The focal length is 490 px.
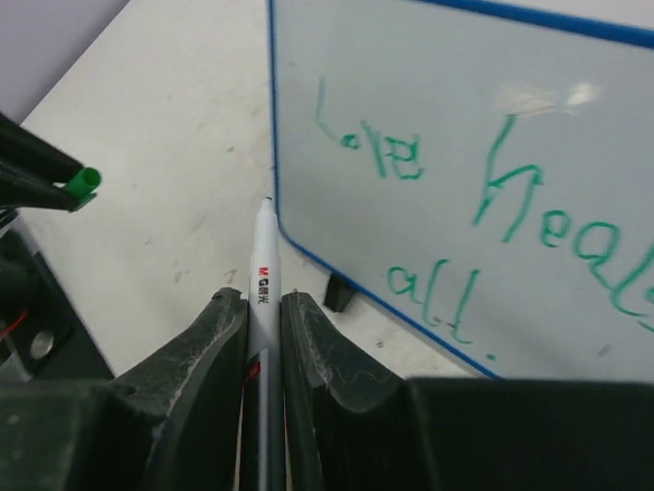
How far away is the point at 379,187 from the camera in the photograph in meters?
0.312

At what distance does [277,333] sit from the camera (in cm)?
12.8

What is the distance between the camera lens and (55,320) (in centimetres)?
49.6

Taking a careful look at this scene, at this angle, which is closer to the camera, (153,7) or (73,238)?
(73,238)

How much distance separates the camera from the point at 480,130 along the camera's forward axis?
24.7 cm

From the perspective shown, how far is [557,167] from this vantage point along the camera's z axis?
230 millimetres

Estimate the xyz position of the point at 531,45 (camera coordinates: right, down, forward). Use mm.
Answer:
(86, -85, 214)

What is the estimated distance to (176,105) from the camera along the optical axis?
0.565 meters

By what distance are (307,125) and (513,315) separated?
0.175 metres

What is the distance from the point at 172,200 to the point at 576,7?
1.354 ft

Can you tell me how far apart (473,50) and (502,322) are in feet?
0.497

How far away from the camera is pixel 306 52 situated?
302mm

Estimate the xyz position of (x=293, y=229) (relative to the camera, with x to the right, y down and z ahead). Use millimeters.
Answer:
(-29, -13, 402)

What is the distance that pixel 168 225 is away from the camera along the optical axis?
1.629ft

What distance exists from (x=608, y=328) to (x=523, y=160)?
9.1 cm

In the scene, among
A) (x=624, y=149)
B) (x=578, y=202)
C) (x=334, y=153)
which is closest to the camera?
(x=624, y=149)

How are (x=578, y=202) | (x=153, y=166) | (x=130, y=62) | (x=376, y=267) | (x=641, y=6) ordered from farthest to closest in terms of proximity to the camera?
(x=130, y=62) > (x=153, y=166) > (x=641, y=6) > (x=376, y=267) > (x=578, y=202)

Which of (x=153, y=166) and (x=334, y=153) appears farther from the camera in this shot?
(x=153, y=166)

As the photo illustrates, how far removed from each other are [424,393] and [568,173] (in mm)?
223

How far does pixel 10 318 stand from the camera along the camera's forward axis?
50.6 centimetres

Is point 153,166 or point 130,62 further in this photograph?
point 130,62

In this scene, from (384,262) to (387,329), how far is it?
0.211 feet

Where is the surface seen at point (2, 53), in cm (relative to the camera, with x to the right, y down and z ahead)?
(-45.2, -26.9, 62.5)
